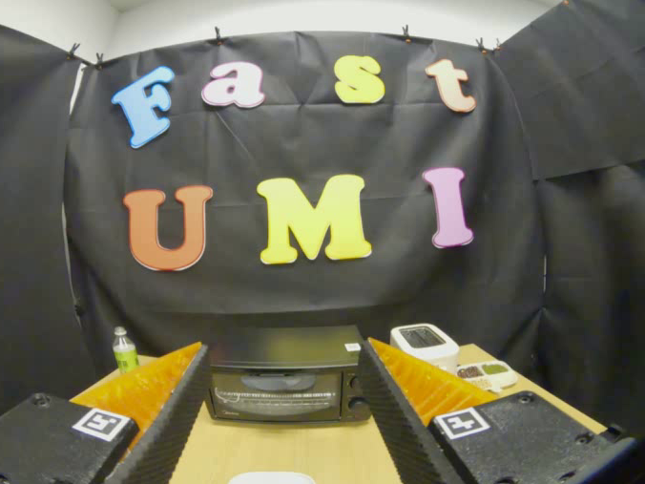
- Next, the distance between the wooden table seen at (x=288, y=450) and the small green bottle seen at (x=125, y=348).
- In the real scene, the wooden table seen at (x=288, y=450) and the small green bottle seen at (x=125, y=348) are separated by 18.5 in, point to point.
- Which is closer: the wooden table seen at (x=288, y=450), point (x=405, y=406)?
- Comparing the wooden table seen at (x=288, y=450) with point (x=405, y=406), the nearer to the camera is point (x=405, y=406).
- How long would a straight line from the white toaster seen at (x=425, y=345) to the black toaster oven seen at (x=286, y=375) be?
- In the real scene, the white toaster seen at (x=425, y=345) and the black toaster oven seen at (x=286, y=375) are separated by 12.7 in, point to point.
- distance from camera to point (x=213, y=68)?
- The z-distance from the camera to point (x=213, y=68) is 37.4 in.
